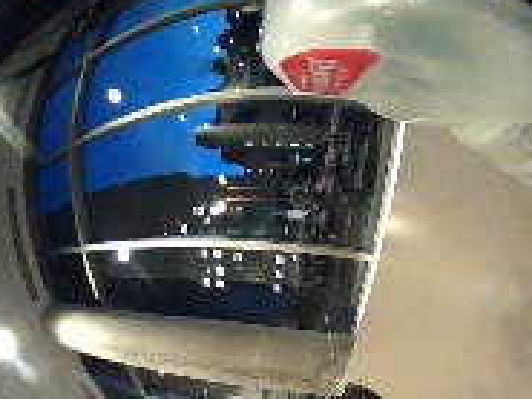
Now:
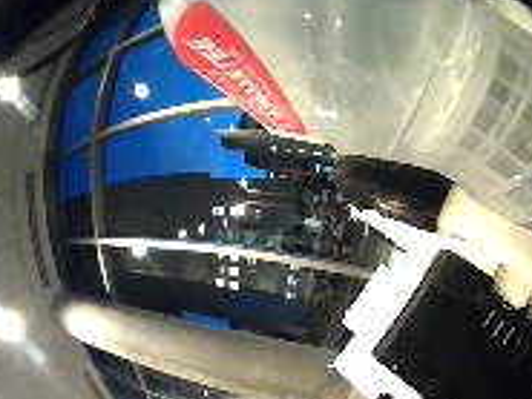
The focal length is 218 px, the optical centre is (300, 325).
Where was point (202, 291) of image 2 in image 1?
[190, 289]
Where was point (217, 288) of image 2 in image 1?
[204, 287]
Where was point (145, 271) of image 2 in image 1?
[131, 275]
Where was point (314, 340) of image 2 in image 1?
[307, 327]
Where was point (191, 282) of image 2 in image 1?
[178, 282]
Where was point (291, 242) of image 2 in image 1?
[275, 234]
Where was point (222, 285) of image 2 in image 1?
[209, 284]
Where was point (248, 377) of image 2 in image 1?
[246, 367]
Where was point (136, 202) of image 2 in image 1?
[116, 208]
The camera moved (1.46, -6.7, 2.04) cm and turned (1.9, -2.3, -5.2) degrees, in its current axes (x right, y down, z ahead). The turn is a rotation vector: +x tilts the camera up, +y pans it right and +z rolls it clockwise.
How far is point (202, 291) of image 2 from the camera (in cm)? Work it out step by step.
Match in image 1: (190, 289)
Lens distortion: too large to triangulate
Depth ~ 337.7 cm
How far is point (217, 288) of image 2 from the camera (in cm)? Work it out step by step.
Match in image 1: (204, 287)
Lens distortion: too large to triangulate
Depth ~ 333.7 cm
